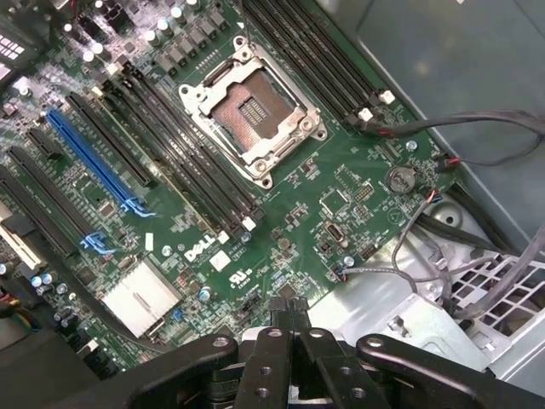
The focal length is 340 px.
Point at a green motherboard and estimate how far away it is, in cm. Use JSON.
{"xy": [329, 206], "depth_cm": 25.9}
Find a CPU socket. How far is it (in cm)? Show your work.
Pixel: (249, 106)
Edges: (214, 69), (289, 152)
Size in the image = sqrt((289 - 214)^2 + (152 - 69)^2) = 112 px
Actual size: about 8.5 cm
Depth = focal length * actual size / size in the image = 340 * 8.5 / 112 = 25.8 cm
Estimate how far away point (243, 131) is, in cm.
25.5
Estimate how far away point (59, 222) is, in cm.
26.0
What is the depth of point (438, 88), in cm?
21.4
